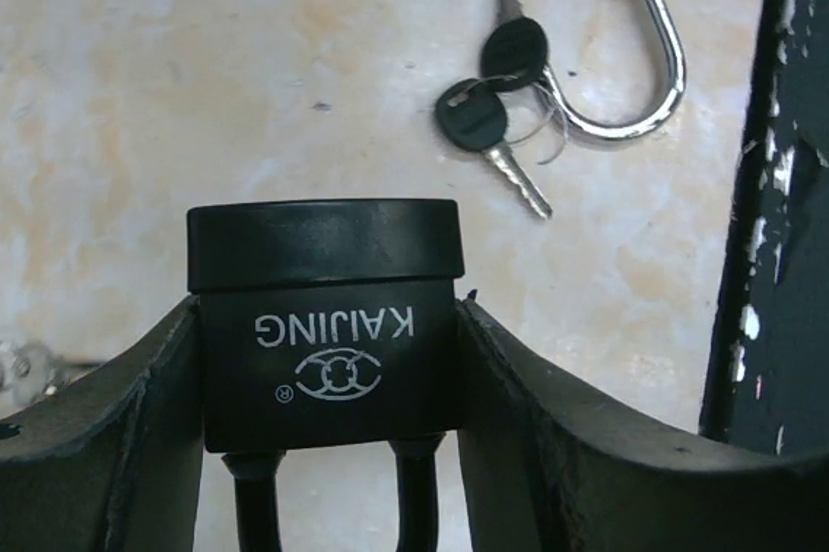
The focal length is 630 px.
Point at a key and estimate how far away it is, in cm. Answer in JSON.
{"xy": [469, 110], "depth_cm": 24.5}
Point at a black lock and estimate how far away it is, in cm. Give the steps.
Position in the image: (323, 278)
Endpoints: (202, 330), (454, 318)
Apparent span = √((454 - 202)² + (330 - 318)²) = 252 px
True span ≈ 4.9 cm
Distance = focal length · true span / apparent span = 630 · 4.9 / 252 = 12.2 cm
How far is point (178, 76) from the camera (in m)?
0.265
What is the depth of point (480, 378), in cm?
10.8
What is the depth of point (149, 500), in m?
0.094
